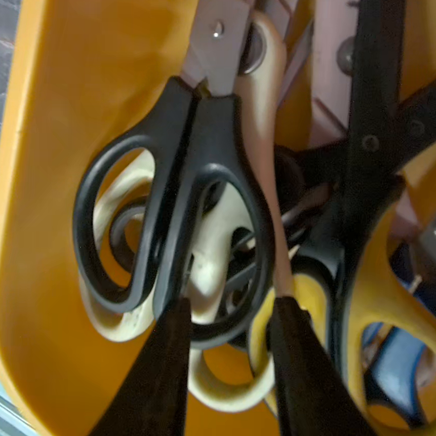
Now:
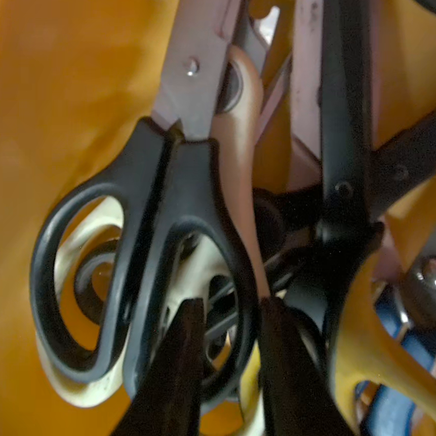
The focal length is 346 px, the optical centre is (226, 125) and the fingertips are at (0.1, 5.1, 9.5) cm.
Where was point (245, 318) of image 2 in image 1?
[262, 268]
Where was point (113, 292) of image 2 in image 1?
[143, 228]
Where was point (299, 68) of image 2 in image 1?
[320, 31]
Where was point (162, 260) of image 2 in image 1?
[187, 201]
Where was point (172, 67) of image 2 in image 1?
[200, 29]
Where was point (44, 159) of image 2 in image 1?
[86, 107]
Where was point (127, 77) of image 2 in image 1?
[161, 39]
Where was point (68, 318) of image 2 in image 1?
[105, 262]
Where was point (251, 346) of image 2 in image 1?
[265, 294]
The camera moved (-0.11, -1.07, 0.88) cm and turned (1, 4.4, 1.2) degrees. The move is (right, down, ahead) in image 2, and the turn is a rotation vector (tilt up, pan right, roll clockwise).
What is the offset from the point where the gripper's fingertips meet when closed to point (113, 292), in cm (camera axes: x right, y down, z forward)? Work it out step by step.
Same point in image 1: (143, 228)
Lens distortion: small
Without the rotation = (143, 228) rotated by (-1, -4.4, -1.2) degrees = (116, 239)
Shift in y = 239 - 292 = -53 px
Pixels from centre = 239 - 125 = 114 px
Depth = (focal length · move down - pixels from centre · move ahead) / shift = (346 · (-1.07) - 114 · 0.88) / (-53) = (-370.22 - 100.32) / (-53) = -470.54 / (-53) = 8.9 cm
Right of the camera ≈ -2.9 cm
Down from the camera ≈ 4.0 cm
Offset = (right, down, depth) - fingertips = (-2.9, 4.0, 8.9) - (0.1, 5.1, 9.5) = (-3.0, -1.1, -0.6) cm
Between the fingers? maybe
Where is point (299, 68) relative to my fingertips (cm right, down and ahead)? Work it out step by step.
Same point in image 1: (320, 31)
Lens distortion: small, but non-square pixels can throw off triangulation
Depth by eye ≈ 10.2 cm
Right of the camera = (x - centre x) · depth / focal length = (299 - 226) · 10.2 / 346 = 2.2 cm
Down from the camera = (y - centre y) · depth / focal length = (68 - 125) · 10.2 / 346 = -1.7 cm
Offset = (right, down, depth) - fingertips = (2.2, -1.7, 10.2) - (0.1, 5.1, 9.5) = (2.1, -6.8, 0.7) cm
Between the fingers? no
